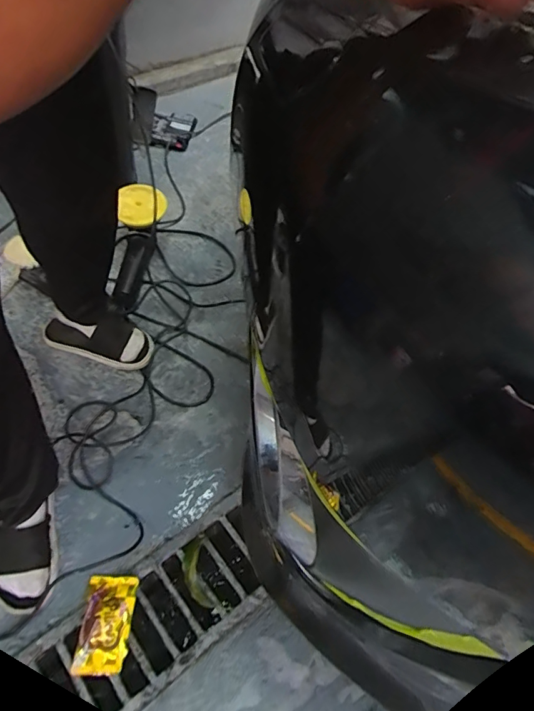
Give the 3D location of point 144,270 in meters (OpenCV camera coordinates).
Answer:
(-0.323, -0.222, 1.183)

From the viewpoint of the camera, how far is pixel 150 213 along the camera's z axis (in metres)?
1.171

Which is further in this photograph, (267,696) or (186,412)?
(186,412)

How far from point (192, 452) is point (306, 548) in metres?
0.716

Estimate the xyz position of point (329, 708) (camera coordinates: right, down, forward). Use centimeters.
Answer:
(10.8, 60.8, 77.5)

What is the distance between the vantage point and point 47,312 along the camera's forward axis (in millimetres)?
1152

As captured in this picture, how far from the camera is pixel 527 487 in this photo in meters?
0.196

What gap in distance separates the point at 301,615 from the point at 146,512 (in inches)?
24.44

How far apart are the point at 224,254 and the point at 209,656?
97.4 cm

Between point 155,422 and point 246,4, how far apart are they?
1.557 meters

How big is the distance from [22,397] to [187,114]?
1.345 metres

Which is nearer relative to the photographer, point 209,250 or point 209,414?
point 209,414

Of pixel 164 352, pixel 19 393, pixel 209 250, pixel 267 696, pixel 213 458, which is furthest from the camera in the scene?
pixel 209 250

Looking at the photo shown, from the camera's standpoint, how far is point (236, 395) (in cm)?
116.2

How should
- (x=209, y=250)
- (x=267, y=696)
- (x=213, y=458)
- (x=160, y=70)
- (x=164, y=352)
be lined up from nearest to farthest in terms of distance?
(x=267, y=696), (x=213, y=458), (x=164, y=352), (x=209, y=250), (x=160, y=70)

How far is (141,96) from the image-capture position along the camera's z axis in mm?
1178

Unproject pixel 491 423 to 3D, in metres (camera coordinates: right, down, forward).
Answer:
(0.094, 0.029, 0.190)

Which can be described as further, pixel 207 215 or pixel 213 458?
pixel 207 215

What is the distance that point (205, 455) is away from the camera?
1.008 meters

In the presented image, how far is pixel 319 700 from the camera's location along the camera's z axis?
781mm

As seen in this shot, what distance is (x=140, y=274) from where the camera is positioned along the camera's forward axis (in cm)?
118.2

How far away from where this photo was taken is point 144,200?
46.73 inches

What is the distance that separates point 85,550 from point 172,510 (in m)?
0.179
